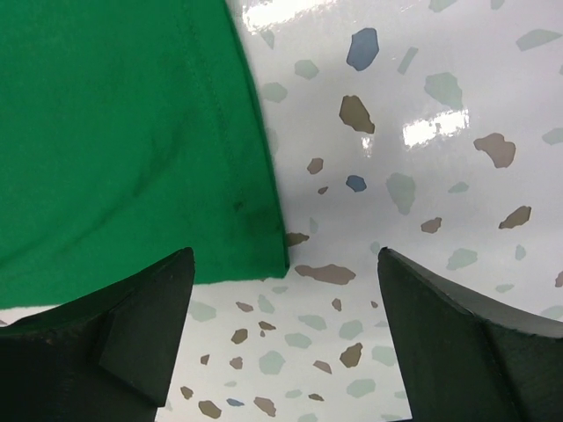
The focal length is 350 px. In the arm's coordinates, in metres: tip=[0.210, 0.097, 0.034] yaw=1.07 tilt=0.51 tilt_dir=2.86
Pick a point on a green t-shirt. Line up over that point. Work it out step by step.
Green t-shirt: pixel (135, 156)
Going straight down, the gripper lands at: (292, 231)
Gap right in the picture ≈ -0.074 m
Gap up in the picture ≈ 0.038 m
Picture right, in the arm's axes = (cos(yaw), sin(yaw)) = (cos(1.07), sin(1.07)) = (0.480, 0.877)
Picture up, in the arm's axes = (-sin(yaw), cos(yaw)) = (-0.877, 0.480)
Move = gap right · picture right + gap up · picture up = -0.074 · (0.480, 0.877) + 0.038 · (-0.877, 0.480) = (-0.069, -0.047) m
New position = tip + move = (0.210, 0.097) + (-0.069, -0.047) = (0.141, 0.050) m
Length of the move = √((-0.069)² + (-0.047)²) = 0.083 m
Lined up already (within 0.02 m)? 0.083 ≥ 0.02, so no
